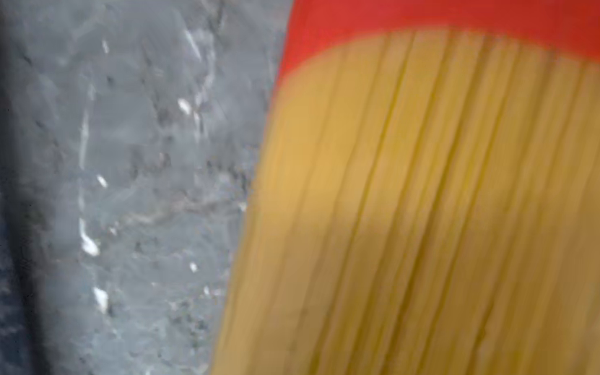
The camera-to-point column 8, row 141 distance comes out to 141 mm.
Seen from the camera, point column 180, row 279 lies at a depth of 124 mm.
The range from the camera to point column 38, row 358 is 137 mm.
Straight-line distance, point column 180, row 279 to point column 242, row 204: 23 mm.
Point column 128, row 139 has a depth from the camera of 130 mm.
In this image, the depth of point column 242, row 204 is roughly 119 mm.
